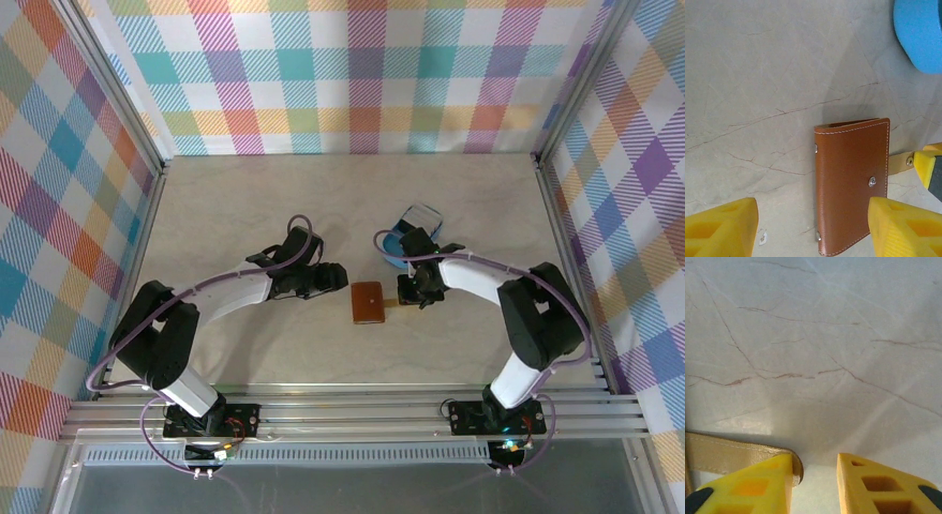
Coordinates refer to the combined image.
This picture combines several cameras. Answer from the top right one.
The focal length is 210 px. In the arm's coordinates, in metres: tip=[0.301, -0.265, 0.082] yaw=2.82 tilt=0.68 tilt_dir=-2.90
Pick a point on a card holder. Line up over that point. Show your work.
Card holder: at (851, 185)
Spot straight below the gripper: (760, 172)
Offset right in the picture ≈ 0.067 m
Offset up in the picture ≈ -0.018 m
Picture right, in the arm's axes = (cos(yaw), sin(yaw)) = (cos(2.82), sin(2.82)) = (-0.949, 0.316)
Picture up, in the arm's axes = (-sin(yaw), cos(yaw)) = (-0.316, -0.949)
Move = offset right · picture right + offset up · picture up = 0.067 · (-0.949, 0.316) + (-0.018) · (-0.316, -0.949) = (-0.058, 0.038) m
Target = tip + move = (0.301, -0.265) + (-0.058, 0.038) = (0.243, -0.227) m
Length of the move = √((-0.058)² + 0.038²) = 0.069 m
Lined up to begin with (within 0.02 m)? 0.069 ≥ 0.02, so no
